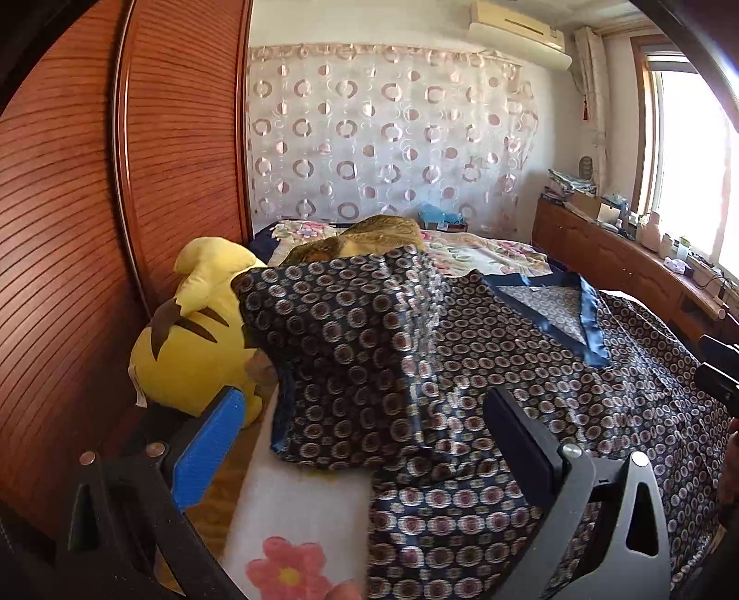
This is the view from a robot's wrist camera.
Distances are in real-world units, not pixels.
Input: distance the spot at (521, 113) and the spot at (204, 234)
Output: 2.21 m
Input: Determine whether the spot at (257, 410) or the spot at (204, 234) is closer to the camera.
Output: The spot at (257, 410)
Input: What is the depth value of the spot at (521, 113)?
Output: 1.51 m
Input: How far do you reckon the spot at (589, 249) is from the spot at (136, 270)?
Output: 2.21 m
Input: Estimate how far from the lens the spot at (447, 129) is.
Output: 1.66 m
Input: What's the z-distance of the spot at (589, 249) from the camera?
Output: 1.39 m
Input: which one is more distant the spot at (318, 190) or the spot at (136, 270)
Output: The spot at (318, 190)
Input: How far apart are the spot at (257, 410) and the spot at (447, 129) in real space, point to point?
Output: 2.04 m
